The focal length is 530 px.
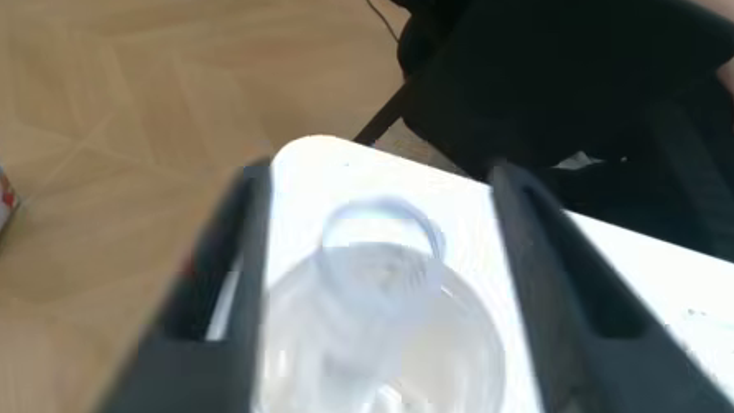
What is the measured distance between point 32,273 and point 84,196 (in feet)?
0.683

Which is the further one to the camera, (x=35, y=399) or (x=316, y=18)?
(x=316, y=18)

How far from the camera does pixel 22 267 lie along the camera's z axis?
3.431 feet

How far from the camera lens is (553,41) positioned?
61.5cm

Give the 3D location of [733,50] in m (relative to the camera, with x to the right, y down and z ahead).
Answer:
(0.377, -0.162, 0.562)

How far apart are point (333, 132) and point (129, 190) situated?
1.667ft

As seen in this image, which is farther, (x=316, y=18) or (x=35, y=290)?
(x=316, y=18)

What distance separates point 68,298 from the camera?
40.00 inches

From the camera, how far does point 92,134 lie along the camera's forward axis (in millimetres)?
1285

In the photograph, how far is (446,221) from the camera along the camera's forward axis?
0.955 ft

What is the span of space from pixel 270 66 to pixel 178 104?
0.941ft

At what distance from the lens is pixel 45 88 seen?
4.503 feet

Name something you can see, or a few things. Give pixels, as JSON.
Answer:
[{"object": "empty clear tube", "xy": [379, 259]}]

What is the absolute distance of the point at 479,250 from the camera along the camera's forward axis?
0.280 metres

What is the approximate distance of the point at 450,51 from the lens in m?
0.673

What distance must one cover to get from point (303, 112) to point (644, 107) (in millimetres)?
908

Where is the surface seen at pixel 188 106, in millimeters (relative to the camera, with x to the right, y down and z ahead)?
(-473, -266, 1379)
